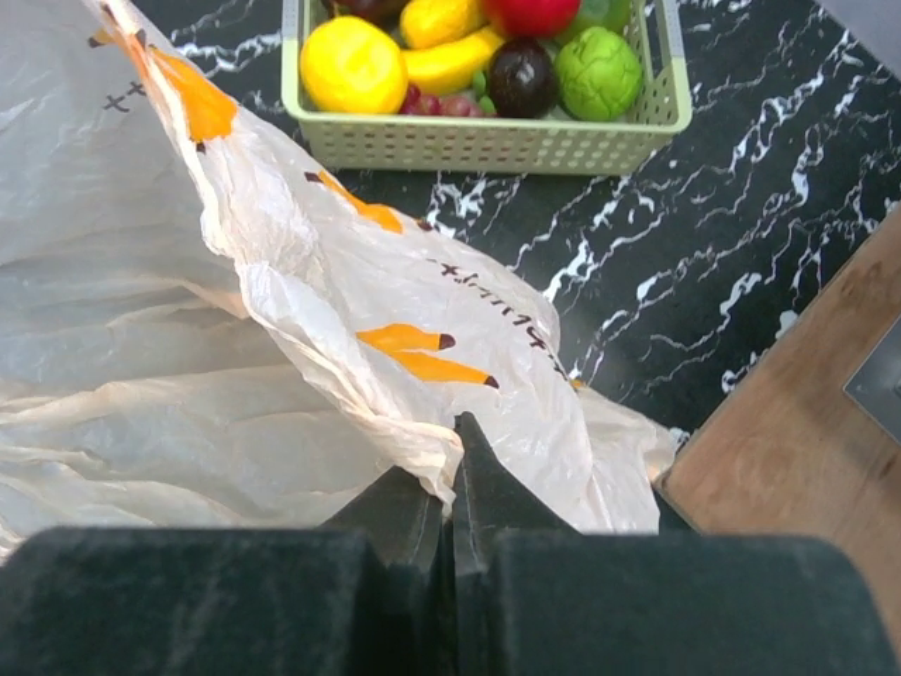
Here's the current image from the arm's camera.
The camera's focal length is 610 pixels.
Sorting detections by x descending, would the bumpy green lime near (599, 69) come before or after an object sitting exactly at the image centre?
before
Of the two upright gridlines in a rule-of-thirds overlay, which one, right or left, is more distant from the bumpy green lime?
left
